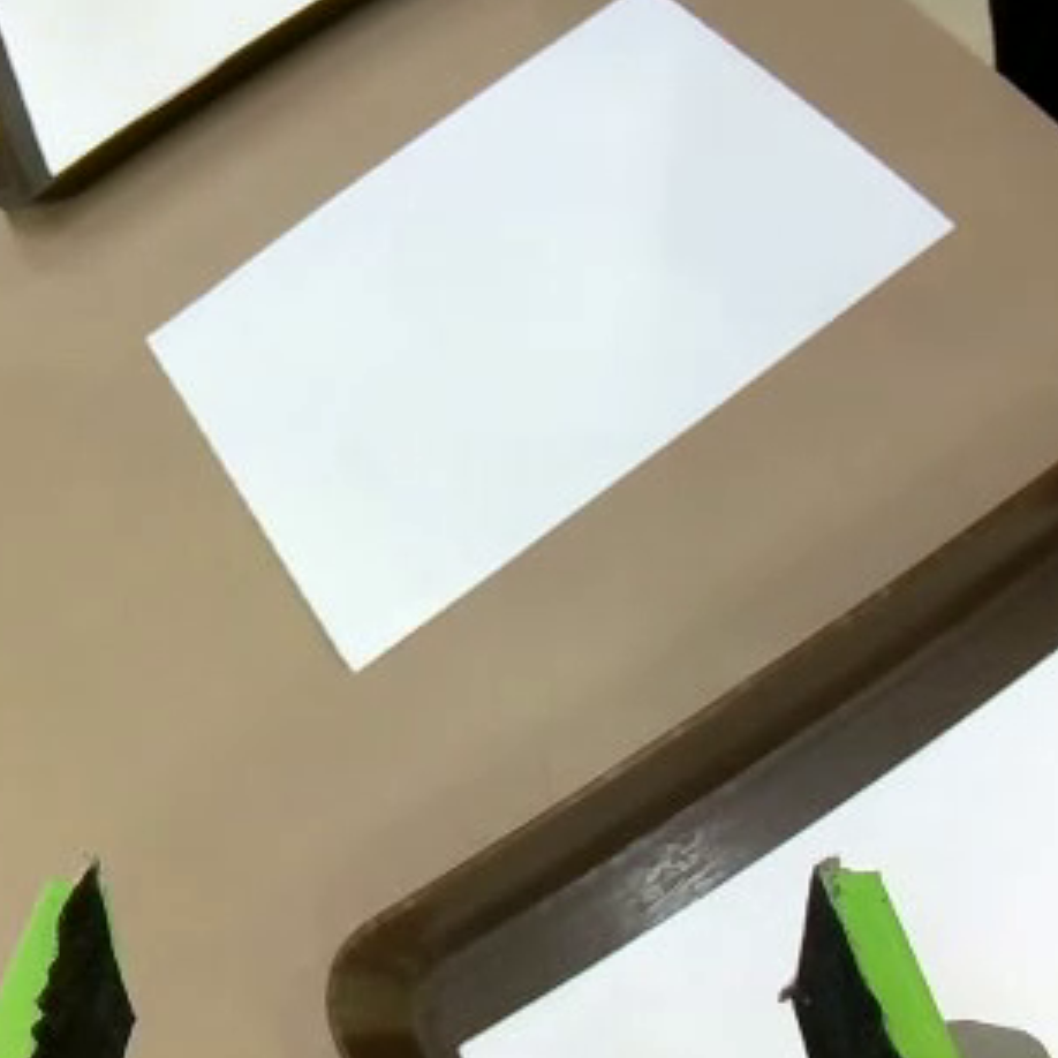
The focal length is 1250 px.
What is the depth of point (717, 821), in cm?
40.6
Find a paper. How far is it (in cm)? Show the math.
Position in the image: (634, 226)
Opposite edges: (250, 505), (802, 100)
Size in the image = √((802 − 250)² + (505 − 100)²) = 685 px
Actual size ≈ 30.1 cm
Depth = focal length × actual size / size in the image = 1250 × 30.1 / 685 = 54.9 cm
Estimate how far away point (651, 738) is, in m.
0.431
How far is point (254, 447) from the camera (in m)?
0.535
